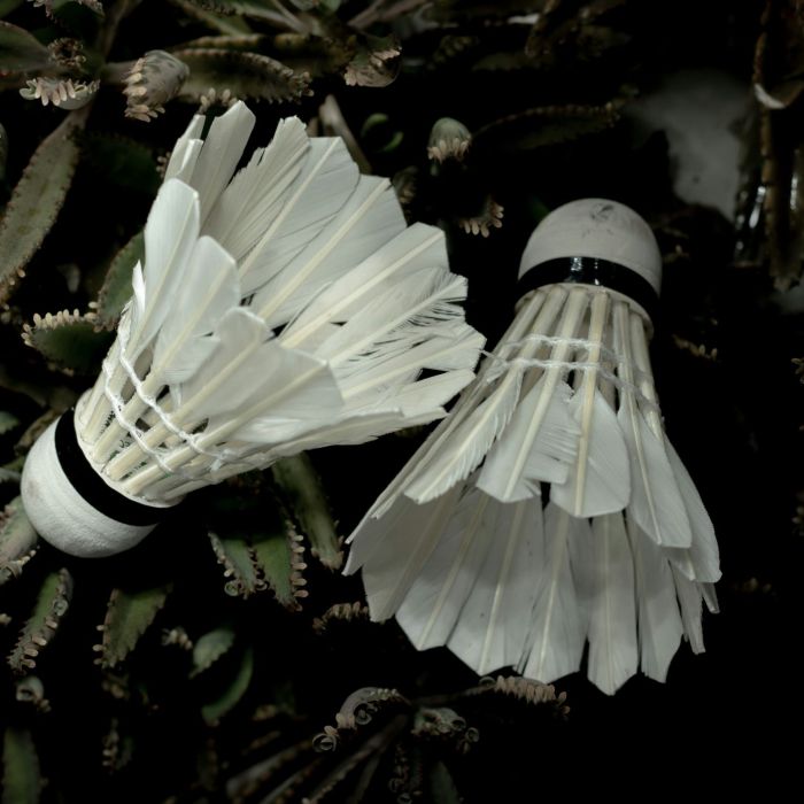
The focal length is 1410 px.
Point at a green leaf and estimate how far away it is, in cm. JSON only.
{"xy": [546, 126], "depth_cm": 28.9}
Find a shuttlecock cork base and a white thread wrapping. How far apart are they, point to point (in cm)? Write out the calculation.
Shuttlecock cork base: at (80, 499), depth: about 25.3 cm
White thread wrapping: at (571, 364), depth: about 24.7 cm
Offset across the image: about 9.1 cm
Depth offset = 25.3 - 24.7 = 0.6 cm
Distance = sqrt(offset across the image^2 + depth offset^2) = sqrt(9.1^2 + 0.6^2) = 9.1 cm
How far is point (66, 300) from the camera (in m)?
0.30
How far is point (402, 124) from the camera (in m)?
0.30
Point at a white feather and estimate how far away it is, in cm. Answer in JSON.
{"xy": [646, 453], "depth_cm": 24.2}
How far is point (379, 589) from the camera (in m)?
0.25
